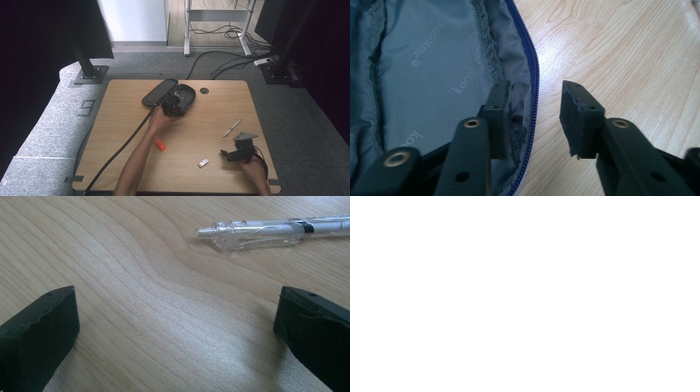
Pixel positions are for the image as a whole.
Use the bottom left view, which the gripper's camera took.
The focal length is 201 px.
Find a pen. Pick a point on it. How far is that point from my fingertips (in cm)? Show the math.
Where the fingertips would meet: pixel (174, 296), depth ~ 11.2 cm
Pen: pixel (276, 233), depth ~ 11.2 cm
Forward = object depth - fingertip depth = 11.2 - 11.2 = 0.0 cm
Right of the fingertips ~ 5.8 cm
Down from the fingertips ~ -3.5 cm
Straight-line distance = sqrt(forward**2 + right**2 + down**2) = sqrt(0.0**2 + 5.8**2 + (-3.5)**2) = 6.8 cm
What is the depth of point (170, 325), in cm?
9.7
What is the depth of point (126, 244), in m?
0.117
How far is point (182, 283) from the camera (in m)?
0.106
